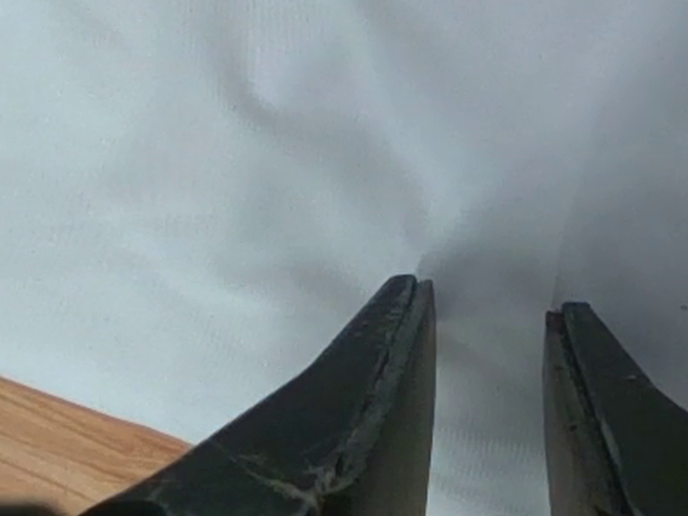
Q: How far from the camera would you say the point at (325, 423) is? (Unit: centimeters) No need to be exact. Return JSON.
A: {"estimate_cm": 10}
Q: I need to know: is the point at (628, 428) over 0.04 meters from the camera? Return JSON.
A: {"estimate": true}
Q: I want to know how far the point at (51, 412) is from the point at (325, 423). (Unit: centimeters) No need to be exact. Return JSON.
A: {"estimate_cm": 10}
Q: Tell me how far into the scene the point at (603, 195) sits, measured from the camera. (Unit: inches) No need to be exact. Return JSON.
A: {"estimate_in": 6}
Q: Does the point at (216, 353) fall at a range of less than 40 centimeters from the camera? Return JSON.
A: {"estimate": true}
